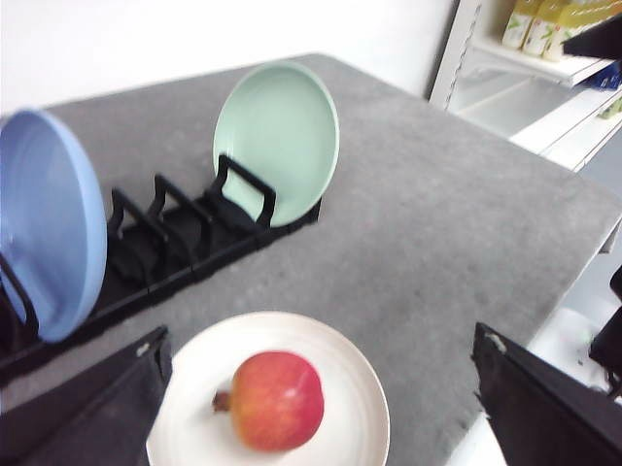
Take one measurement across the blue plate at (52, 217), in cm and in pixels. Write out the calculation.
Real size ≈ 19.1 cm
Opposite edges: (53, 117), (53, 341)
Apparent size = 341 − 117 = 224 px
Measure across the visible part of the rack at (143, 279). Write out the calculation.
Real size ≈ 12.9 cm
Opposite edges: (112, 203), (164, 300)
Apparent size = √((164 − 112)² + (300 − 203)²) = 110 px
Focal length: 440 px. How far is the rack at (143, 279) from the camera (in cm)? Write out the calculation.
Distance from the camera = focal length × real size / apparent size = 440 × 12.9 / 110 = 51.6 cm
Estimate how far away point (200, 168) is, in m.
0.682
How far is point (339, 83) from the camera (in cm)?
102.3
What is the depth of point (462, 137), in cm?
90.7
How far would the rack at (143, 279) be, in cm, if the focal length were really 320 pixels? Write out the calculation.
Distance from the camera = focal length × real size / apparent size = 320 × 12.9 / 110 = 37.5 cm
